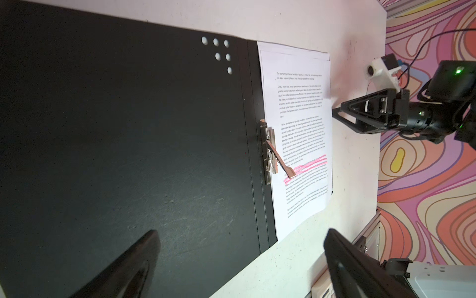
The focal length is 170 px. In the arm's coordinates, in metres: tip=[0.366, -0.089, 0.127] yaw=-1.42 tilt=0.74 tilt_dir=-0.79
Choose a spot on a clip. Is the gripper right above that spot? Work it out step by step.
Clip: pixel (267, 152)
Spot straight below the gripper: (176, 190)
Offset right in the image ≈ 0.143 m
Offset up in the image ≈ 0.033 m
Image right, in the arm's axes = (cos(yaw), sin(yaw)) = (cos(-1.42), sin(-1.42)) = (0.150, -0.989)
Image up, in the arm's axes = (-sin(yaw), cos(yaw)) = (0.989, 0.150)
Move = offset right · image right + offset up · image up = 0.143 · (0.150, -0.989) + 0.033 · (0.989, 0.150) = (0.054, -0.136) m
Target = tip + move = (0.366, -0.089) + (0.054, -0.136) = (0.420, -0.225) m
Distance to move = √(0.054² + (-0.136)²) = 0.146 m
Lined up (within 0.02 m)? 0.146 ≥ 0.02, so no
